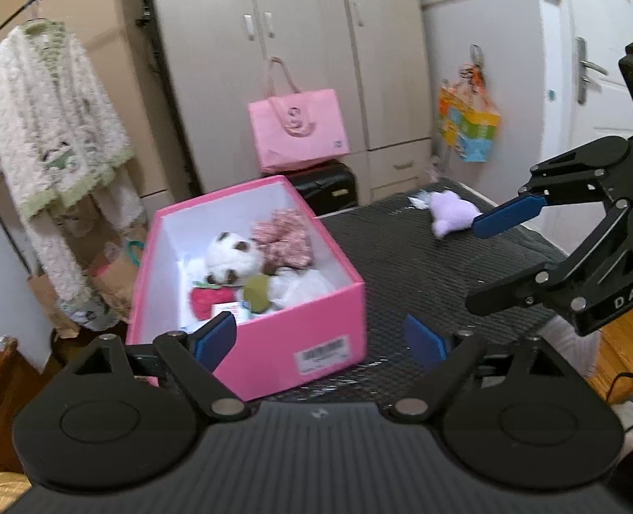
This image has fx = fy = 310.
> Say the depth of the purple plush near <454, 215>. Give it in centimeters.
43.8cm
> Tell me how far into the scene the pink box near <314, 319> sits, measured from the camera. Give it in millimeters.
246mm
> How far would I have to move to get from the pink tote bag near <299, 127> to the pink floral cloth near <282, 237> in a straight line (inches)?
28.6in
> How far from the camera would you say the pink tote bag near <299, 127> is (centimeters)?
101.7cm
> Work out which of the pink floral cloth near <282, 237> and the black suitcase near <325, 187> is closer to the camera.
the pink floral cloth
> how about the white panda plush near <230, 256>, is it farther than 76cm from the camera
no
